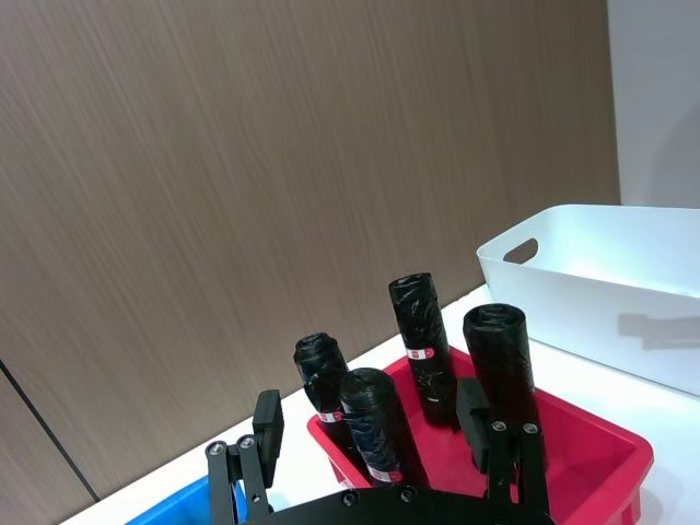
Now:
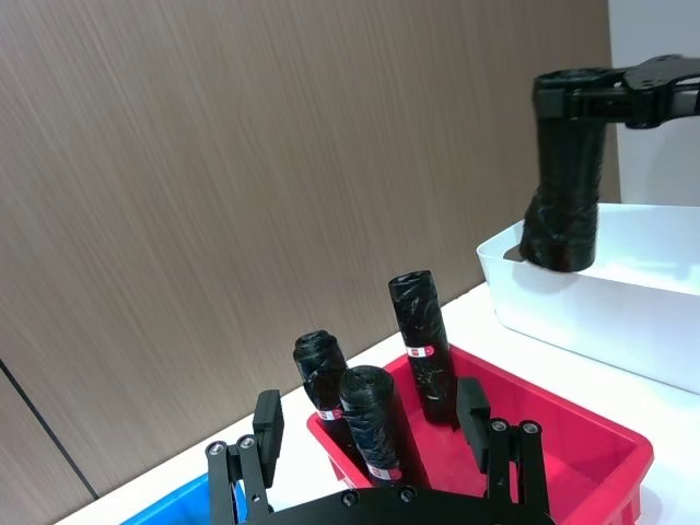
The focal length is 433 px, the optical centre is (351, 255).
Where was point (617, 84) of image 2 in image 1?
moved
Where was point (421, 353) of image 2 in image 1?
[421, 356]
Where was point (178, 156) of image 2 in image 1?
[179, 159]
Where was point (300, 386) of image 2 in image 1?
[300, 388]
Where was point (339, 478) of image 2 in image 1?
[340, 480]
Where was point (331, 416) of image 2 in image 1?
[332, 418]
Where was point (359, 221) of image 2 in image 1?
[359, 223]
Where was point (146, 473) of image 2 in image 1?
[146, 474]
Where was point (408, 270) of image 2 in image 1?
[408, 272]
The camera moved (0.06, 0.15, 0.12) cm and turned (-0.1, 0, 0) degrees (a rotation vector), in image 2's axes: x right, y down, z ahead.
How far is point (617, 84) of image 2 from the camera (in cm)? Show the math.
Match in image 1: it moved, so can't triangulate
Depth ≈ 30.6 cm
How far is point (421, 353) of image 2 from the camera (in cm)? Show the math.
Match in image 1: (421, 356)
Lens distortion: small
Without the rotation = (421, 356) rotated by (0.1, 0, 0) degrees = (421, 355)
Shift in y = 355 − 353 = 2 px, too small to triangulate
Depth ≈ 43.9 cm
